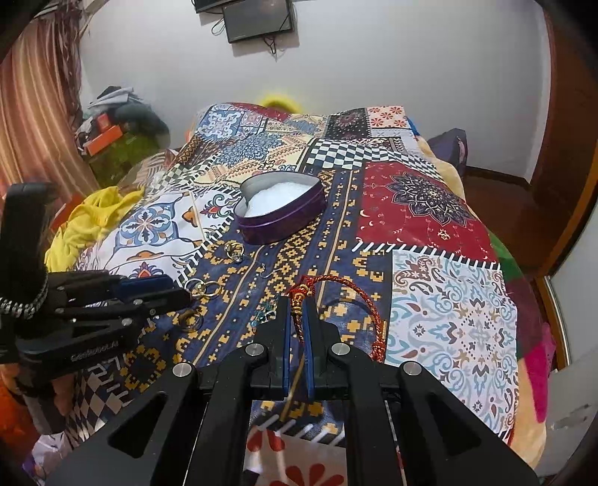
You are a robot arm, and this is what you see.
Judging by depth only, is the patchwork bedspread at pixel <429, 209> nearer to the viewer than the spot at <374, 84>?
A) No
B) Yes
B)
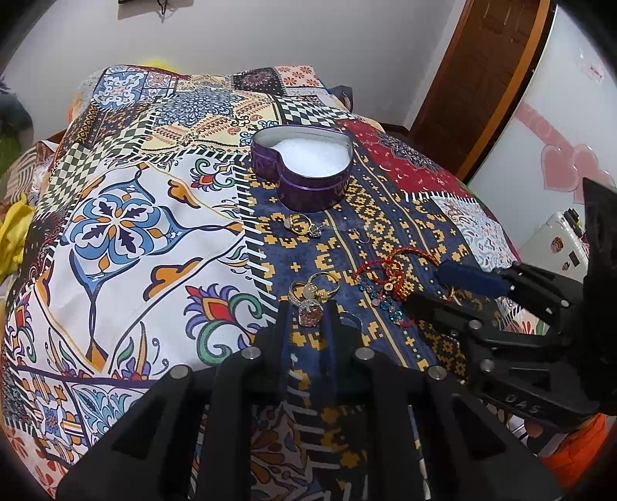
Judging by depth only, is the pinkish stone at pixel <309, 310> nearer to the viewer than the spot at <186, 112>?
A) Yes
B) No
A)
